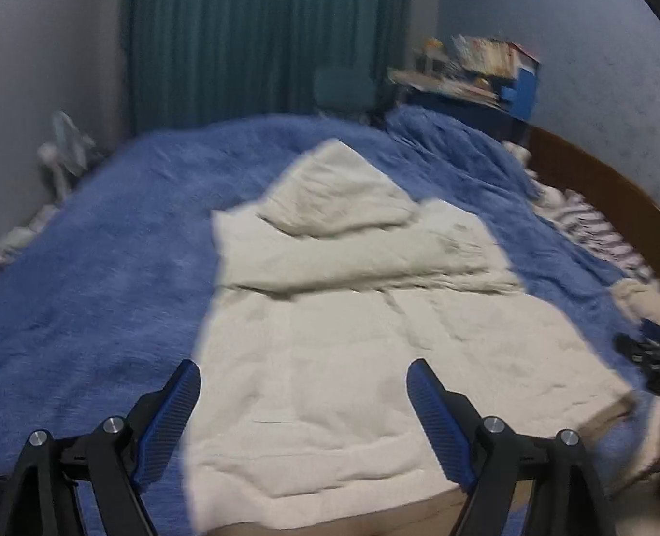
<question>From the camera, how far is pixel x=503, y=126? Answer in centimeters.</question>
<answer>Estimated at 134.2 cm.</answer>
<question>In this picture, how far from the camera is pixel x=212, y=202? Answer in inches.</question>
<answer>That's 22.5 in.</answer>
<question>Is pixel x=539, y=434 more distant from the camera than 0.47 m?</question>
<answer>no</answer>
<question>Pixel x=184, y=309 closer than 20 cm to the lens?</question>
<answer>no</answer>
